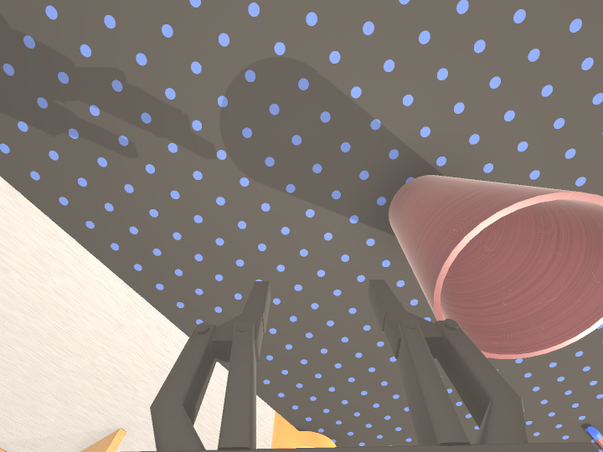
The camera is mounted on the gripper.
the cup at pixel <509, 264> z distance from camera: 0.162 metres
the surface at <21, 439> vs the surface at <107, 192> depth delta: 1.234 metres
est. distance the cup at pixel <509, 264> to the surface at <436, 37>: 0.157 metres
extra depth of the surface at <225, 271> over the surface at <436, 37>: 0.070 metres
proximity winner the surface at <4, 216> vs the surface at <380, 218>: the surface at <380, 218>
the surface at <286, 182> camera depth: 0.207 metres
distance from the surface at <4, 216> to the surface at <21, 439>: 1.444 metres
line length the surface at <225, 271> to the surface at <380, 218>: 0.150 metres
